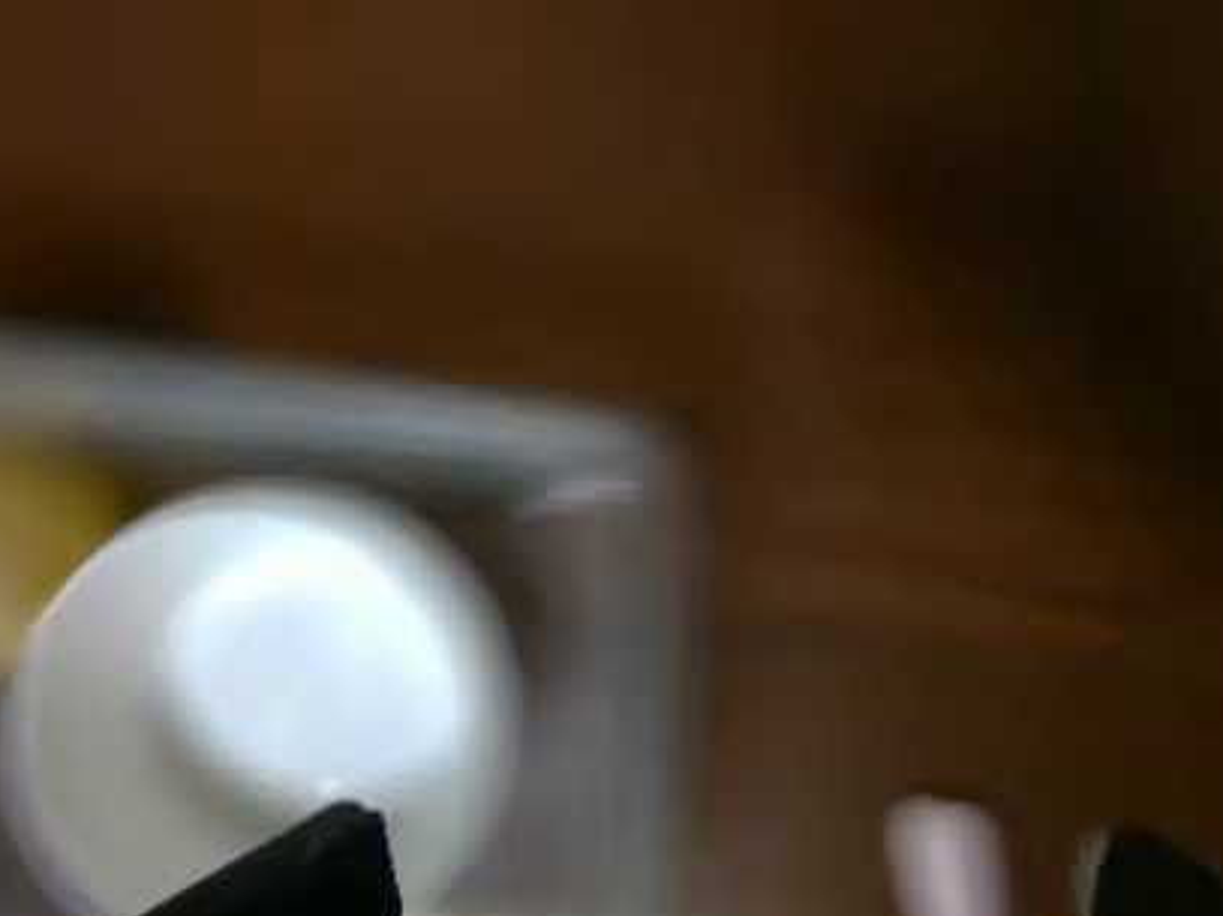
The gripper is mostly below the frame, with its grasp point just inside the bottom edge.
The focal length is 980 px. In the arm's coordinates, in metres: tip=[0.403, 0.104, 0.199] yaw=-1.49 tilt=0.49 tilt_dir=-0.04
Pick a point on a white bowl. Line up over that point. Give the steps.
White bowl: pixel (262, 722)
Going straight down, the gripper lands at: (692, 685)
Gap right in the image ≈ -0.128 m
Gap up in the image ≈ -0.010 m
Image right, in the arm's axes = (cos(yaw), sin(yaw)) = (cos(-1.49), sin(-1.49)) = (0.081, -0.997)
Image up, in the arm's axes = (-sin(yaw), cos(yaw)) = (0.997, 0.081)
Move = gap right × image right + gap up × image up = -0.128 × (0.081, -0.997) + (-0.010) × (0.997, 0.081) = (-0.020, 0.127) m
New position = tip + move = (0.403, 0.104) + (-0.020, 0.127) = (0.383, 0.231) m
Length of the move = √((-0.020)² + 0.127²) = 0.129 m
Lined up before the move (within 0.02 m)? 0.129 ≥ 0.02, so no
